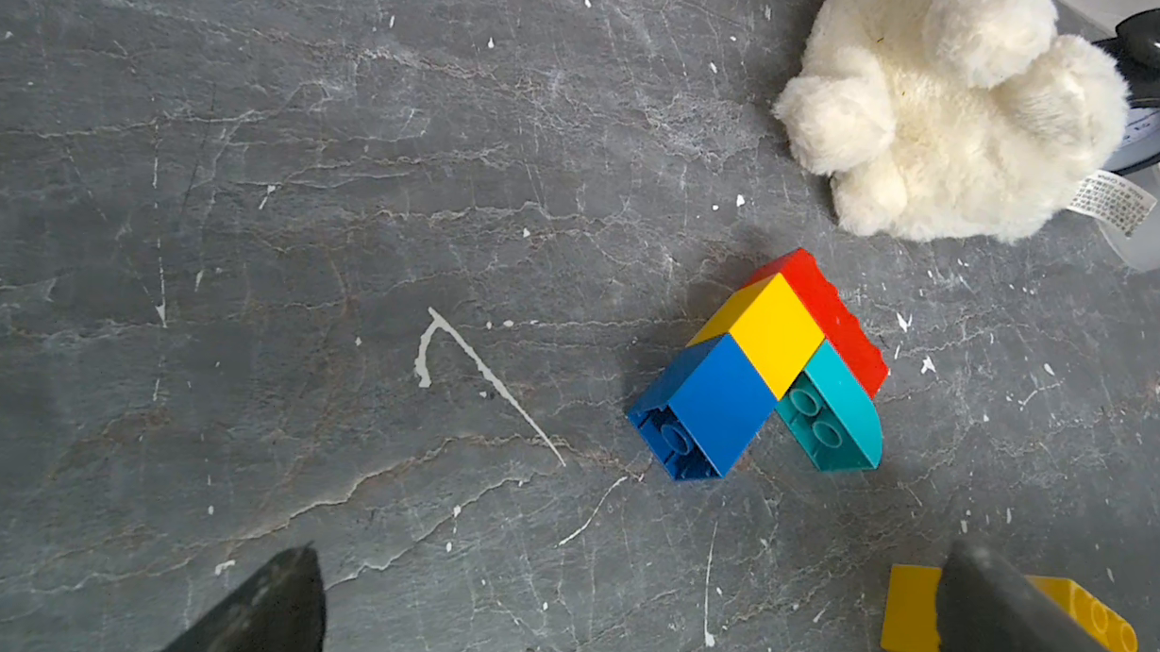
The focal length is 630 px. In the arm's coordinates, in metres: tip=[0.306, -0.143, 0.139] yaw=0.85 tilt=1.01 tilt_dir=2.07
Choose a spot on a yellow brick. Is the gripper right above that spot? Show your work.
Yellow brick: pixel (779, 337)
Going straight down, the gripper lands at: (434, 574)
Error right in the image ≈ 0.116 m
Error up in the image ≈ 0.077 m
Image right, in the arm's axes = (cos(yaw), sin(yaw)) = (cos(0.85), sin(0.85)) = (0.660, 0.751)
Image up, in the arm's axes = (-sin(yaw), cos(yaw)) = (-0.751, 0.660)
Move = error right × image right + error up × image up = 0.116 × (0.660, 0.751) + 0.077 × (-0.751, 0.660) = (0.019, 0.138) m
Goal = tip + move = (0.306, -0.143) + (0.019, 0.138) = (0.325, -0.005) m
Distance to move = √(0.019² + 0.138²) = 0.139 m
Lined up (within 0.02 m)? 0.139 ≥ 0.02, so no
